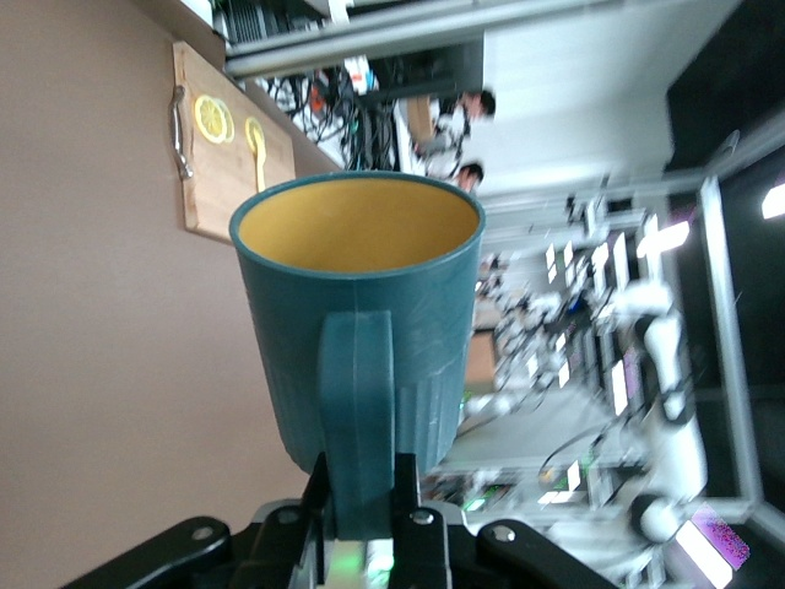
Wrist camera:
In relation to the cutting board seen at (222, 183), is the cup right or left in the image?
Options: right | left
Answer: right
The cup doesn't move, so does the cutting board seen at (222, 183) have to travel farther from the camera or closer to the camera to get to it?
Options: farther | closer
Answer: closer
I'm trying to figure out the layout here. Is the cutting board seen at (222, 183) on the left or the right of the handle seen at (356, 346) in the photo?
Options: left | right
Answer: left
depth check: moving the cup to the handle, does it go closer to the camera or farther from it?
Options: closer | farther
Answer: closer
